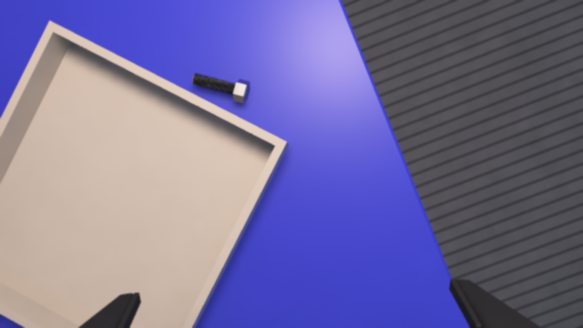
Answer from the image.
sideways offset of the tray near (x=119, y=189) from fingertips ... left 11.0 cm
the bolt left-right relation to gripper ... left
jaw tip to point (x=301, y=56) distance ... 17.5 cm
point (x=205, y=96) horizontal offset from tool tip ... left 5.4 cm
point (x=205, y=96) vertical misalignment, end effector frame ... up 2.9 cm
vertical TCP jog to the bolt in wrist frame ... up 3.7 cm
the tray forward separation from the fingertips along the gripper's axis ... 13.8 cm
approach-axis distance from the jaw tips to the bolt ... 15.2 cm
